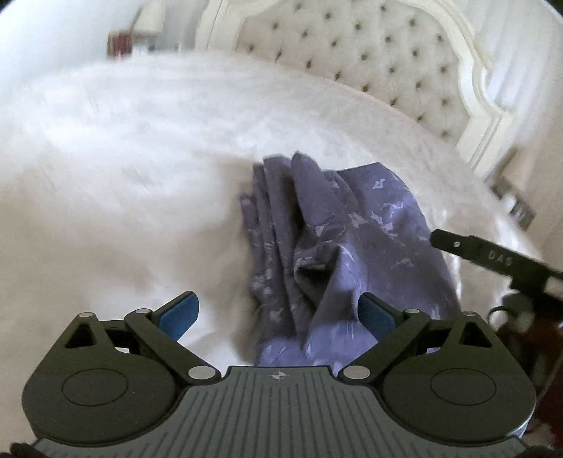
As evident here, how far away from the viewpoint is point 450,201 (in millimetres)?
516

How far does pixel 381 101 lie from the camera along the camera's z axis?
101.9cm

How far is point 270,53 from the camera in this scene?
1012mm

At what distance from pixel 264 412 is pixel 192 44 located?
1.476 metres

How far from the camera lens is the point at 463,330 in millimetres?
70

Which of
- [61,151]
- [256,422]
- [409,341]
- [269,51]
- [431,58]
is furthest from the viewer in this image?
[269,51]

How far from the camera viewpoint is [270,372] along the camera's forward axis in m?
0.062

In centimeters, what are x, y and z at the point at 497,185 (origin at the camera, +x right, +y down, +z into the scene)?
(121.0, -28.9, 104.8)

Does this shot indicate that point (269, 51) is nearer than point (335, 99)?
No

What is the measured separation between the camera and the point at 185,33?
98.3 cm

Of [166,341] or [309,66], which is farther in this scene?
[309,66]

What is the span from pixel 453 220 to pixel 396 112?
0.764 metres

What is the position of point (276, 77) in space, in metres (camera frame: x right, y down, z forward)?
(-0.005, -0.579, 0.823)

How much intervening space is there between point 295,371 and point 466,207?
2.142 feet

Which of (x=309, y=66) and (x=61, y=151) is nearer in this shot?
(x=61, y=151)

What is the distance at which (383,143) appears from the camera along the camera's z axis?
0.671 meters

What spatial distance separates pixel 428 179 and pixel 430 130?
2.110ft

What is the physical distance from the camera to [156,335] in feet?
0.250

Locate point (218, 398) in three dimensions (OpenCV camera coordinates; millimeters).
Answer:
(-14, 38, 53)

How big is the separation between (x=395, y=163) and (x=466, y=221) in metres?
0.222

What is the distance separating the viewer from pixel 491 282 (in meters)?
0.294

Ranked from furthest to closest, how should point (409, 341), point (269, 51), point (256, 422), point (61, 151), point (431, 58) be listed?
point (269, 51), point (431, 58), point (61, 151), point (409, 341), point (256, 422)

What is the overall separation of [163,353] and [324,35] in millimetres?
1297
